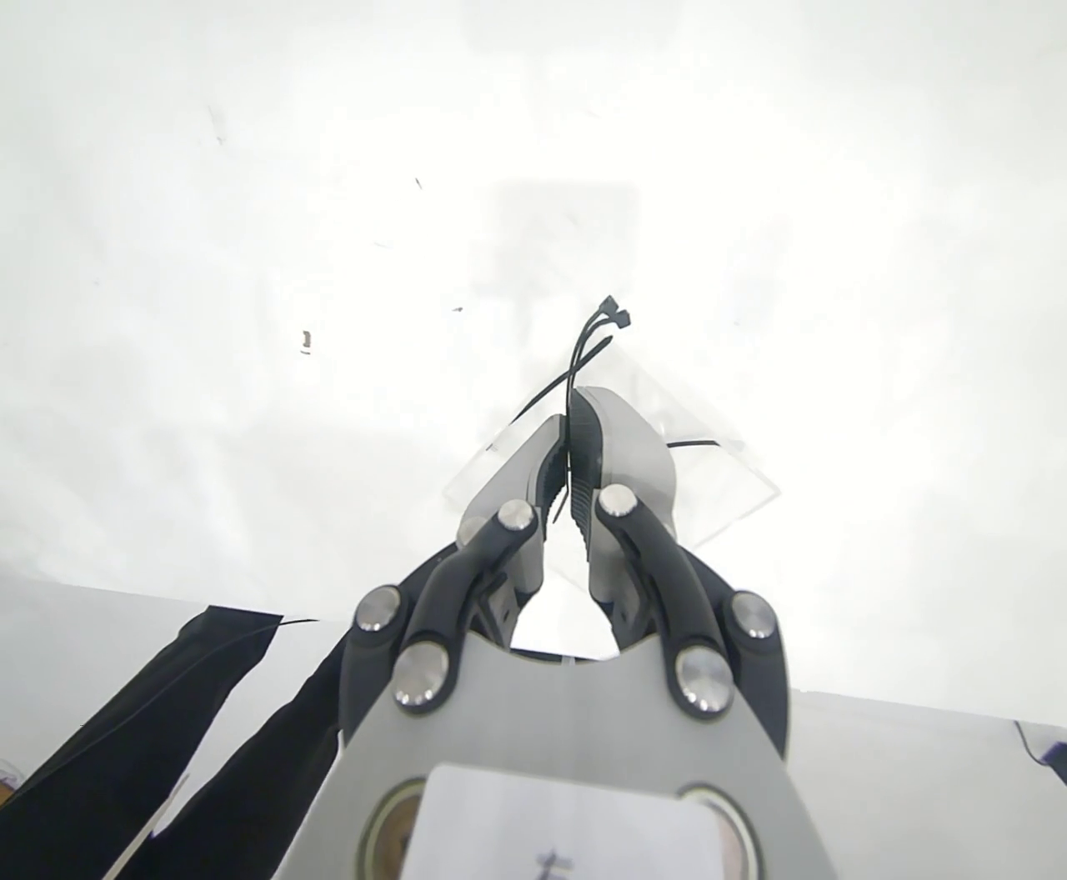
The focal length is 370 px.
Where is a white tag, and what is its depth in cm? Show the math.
Pixel: (483, 823)
Endpoints: (416, 822), (715, 822)
Size in pixels = 715 - 416 = 299 px
Actual size: about 3.4 cm
Depth = focal length * actual size / size in pixels = 370 * 3.4 / 299 = 4.2 cm
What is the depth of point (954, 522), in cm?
17.9
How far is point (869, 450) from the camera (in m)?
0.17
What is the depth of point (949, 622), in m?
0.21
